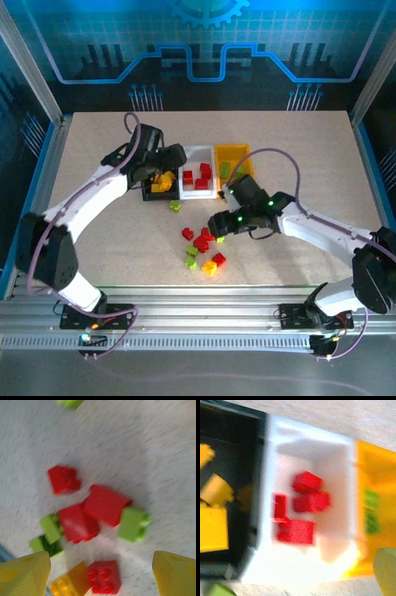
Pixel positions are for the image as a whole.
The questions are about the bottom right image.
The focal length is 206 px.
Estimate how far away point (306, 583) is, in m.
0.286
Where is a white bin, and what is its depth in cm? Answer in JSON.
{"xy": [311, 435], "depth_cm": 24.2}
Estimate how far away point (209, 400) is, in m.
0.195
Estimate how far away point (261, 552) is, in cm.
19.0
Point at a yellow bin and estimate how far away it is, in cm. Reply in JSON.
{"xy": [390, 461], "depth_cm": 29.9}
